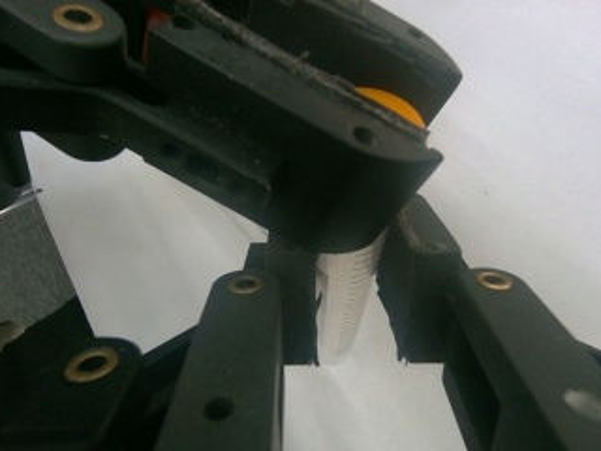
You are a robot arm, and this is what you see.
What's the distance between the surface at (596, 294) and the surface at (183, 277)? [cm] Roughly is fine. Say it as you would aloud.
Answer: Twenty centimetres
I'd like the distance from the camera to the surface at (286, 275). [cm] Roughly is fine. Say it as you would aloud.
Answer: Eight centimetres
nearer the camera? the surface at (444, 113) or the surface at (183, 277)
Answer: The surface at (183, 277)
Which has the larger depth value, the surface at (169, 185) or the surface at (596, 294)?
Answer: The surface at (169, 185)
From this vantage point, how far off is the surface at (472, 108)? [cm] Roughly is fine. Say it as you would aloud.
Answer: Twenty-seven centimetres
